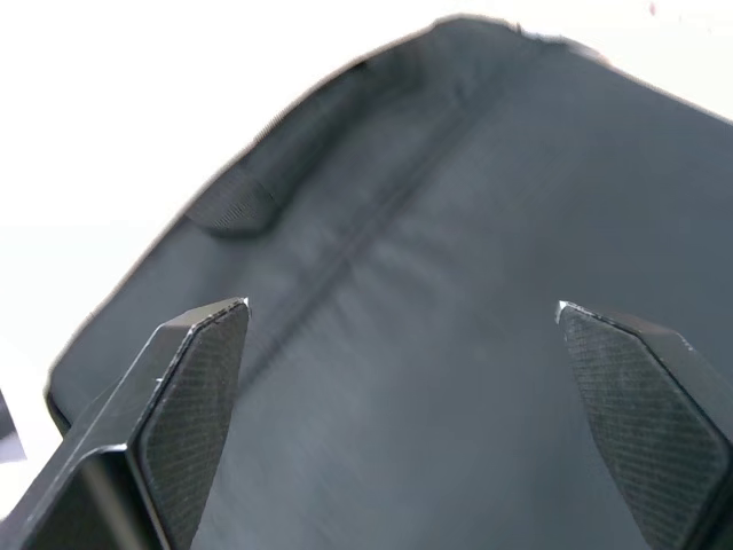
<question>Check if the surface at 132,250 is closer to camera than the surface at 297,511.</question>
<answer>no</answer>
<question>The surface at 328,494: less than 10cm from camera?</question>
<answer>no</answer>
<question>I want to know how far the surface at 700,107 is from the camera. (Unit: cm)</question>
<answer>about 32cm</answer>
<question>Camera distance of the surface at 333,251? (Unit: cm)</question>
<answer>about 26cm</answer>
